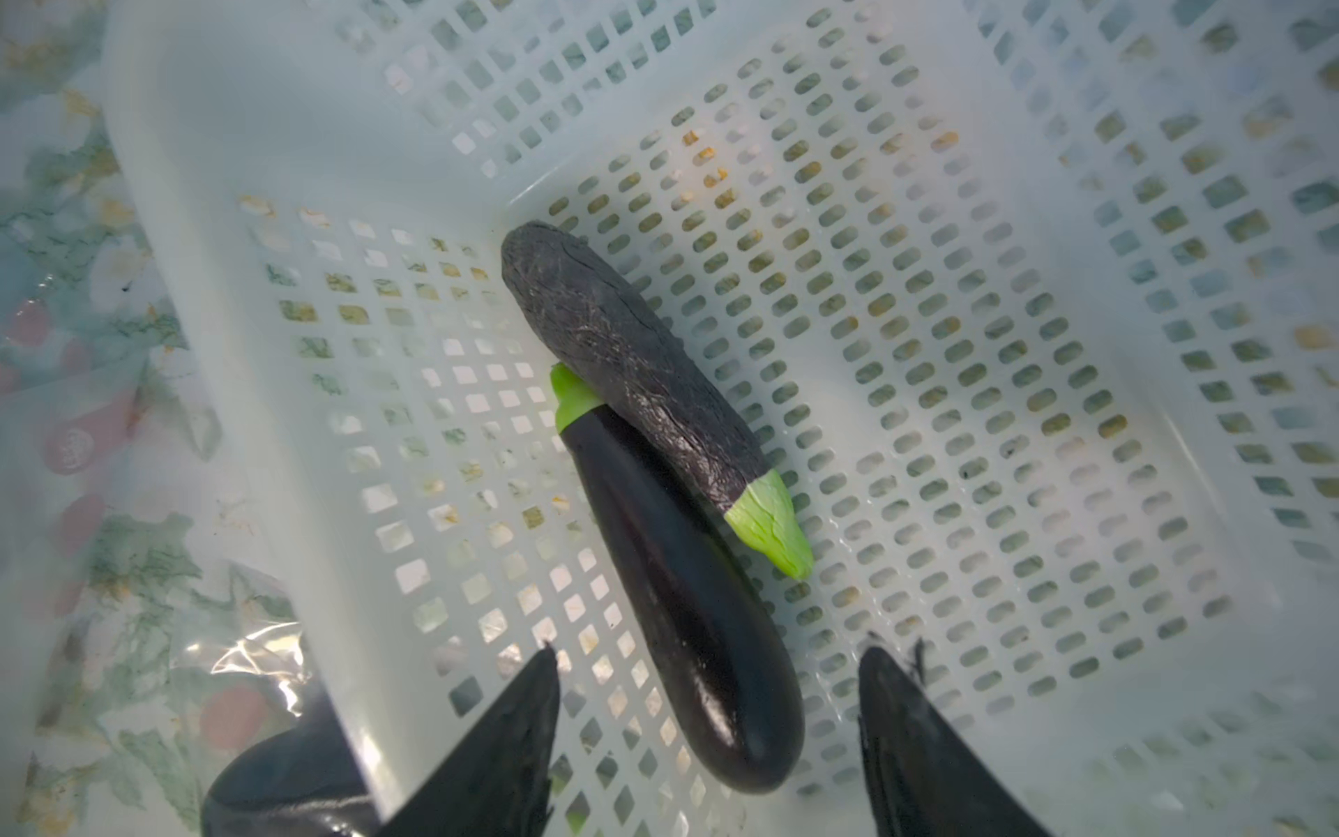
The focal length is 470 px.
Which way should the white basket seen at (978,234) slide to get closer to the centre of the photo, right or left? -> left
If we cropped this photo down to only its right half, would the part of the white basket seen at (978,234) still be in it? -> yes
